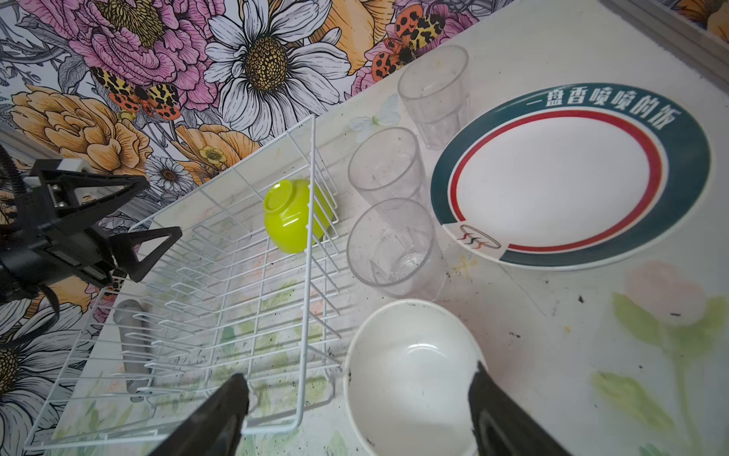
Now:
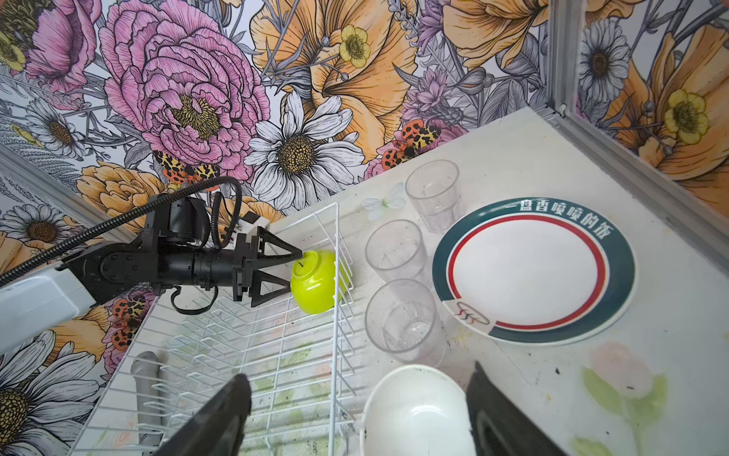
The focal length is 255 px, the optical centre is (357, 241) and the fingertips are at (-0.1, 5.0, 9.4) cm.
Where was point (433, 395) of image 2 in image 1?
[429, 331]
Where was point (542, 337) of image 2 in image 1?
[566, 259]
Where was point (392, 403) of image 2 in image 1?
[382, 343]
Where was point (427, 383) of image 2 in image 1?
[423, 319]
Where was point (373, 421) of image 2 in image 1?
[360, 364]
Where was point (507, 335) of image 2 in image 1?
[521, 259]
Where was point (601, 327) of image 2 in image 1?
[648, 244]
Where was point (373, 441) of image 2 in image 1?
[359, 384]
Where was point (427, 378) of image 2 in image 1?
[423, 314]
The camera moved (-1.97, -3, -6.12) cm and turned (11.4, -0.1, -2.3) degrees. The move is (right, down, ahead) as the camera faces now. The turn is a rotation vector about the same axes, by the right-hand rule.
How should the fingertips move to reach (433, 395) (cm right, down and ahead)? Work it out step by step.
In image 1: (429, 331)
Lens distortion: small
Without the rotation = (429, 331) rotated by (-11.4, 0.1, 2.3) degrees = (432, 397)
Parallax in y = 397 - 395 = 2 px, too small to triangulate
Estimated depth ≈ 28.2 cm
Right of the camera ≈ 8.4 cm
Down from the camera ≈ 15.8 cm
Offset = (right, down, depth) - fingertips = (8.4, 15.8, 28.2) - (-0.1, 5.0, 9.4) = (8.5, 10.8, 18.8) cm
Between the fingers? no
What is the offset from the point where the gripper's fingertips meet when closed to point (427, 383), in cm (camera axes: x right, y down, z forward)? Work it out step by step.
In image 1: (423, 319)
Lens distortion: small
Without the rotation = (423, 319) rotated by (-11.4, 0.1, 2.3) degrees = (425, 382)
Parallax in x = 425 - 427 = -2 px, too small to triangulate
Estimated depth ≈ 27.6 cm
Right of the camera ≈ 7.6 cm
Down from the camera ≈ 14.3 cm
Offset = (right, down, depth) - fingertips = (7.6, 14.3, 27.6) - (-0.1, 5.0, 9.4) = (7.7, 9.3, 18.2) cm
Between the fingers? no
